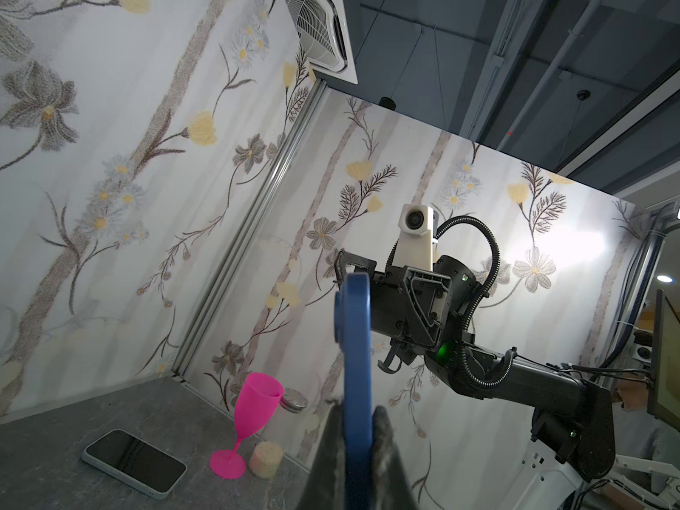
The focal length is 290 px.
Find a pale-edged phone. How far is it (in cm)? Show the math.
Position in the image: (119, 454)
Opposite edges: (95, 441), (175, 484)
Apparent size = sqrt((175 - 95)^2 + (484 - 441)^2) = 91 px
Physical size ≈ 15.0 cm
Distance from the camera = focal length * physical size / apparent size = 290 * 15.0 / 91 = 47.8 cm
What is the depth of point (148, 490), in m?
0.45
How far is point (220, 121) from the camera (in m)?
0.67
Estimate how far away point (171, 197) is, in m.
0.63
